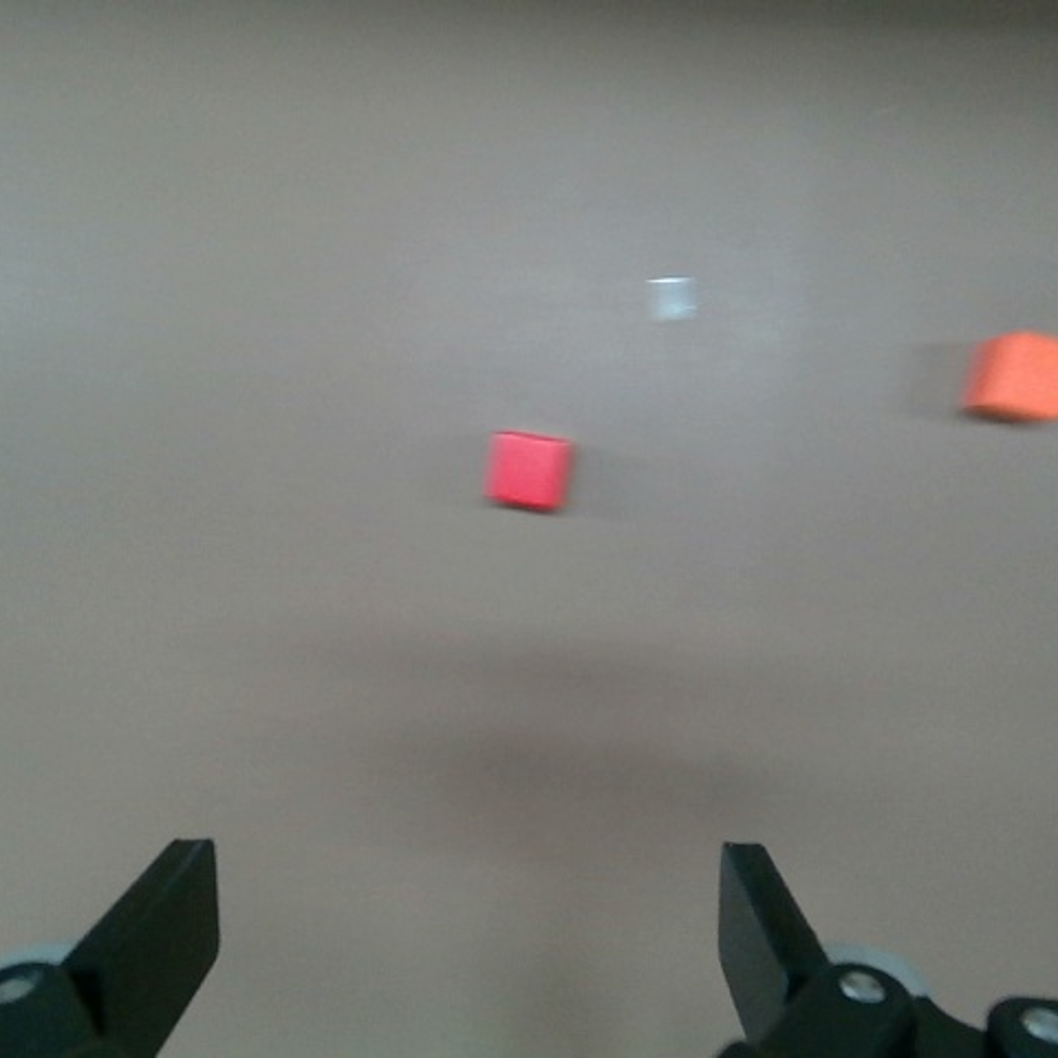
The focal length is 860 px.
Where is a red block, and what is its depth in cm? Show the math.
Position in the image: (530, 463)
Opposite edges: (490, 465), (566, 476)
Apparent span = sqrt((566 - 490)^2 + (476 - 465)^2) = 77 px
Actual span ≈ 5.4 cm
Distance = focal length * actual span / apparent span = 860 * 5.4 / 77 = 60.3 cm
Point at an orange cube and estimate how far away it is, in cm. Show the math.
Position in the image: (1030, 375)
Opposite edges: (1020, 419), (1035, 333)
Apparent span = sqrt((1035 - 1020)^2 + (419 - 333)^2) = 87 px
Actual span ≈ 5.7 cm
Distance = focal length * actual span / apparent span = 860 * 5.7 / 87 = 56.3 cm
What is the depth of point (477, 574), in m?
0.658
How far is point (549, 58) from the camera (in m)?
0.609
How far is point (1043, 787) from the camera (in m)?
0.636
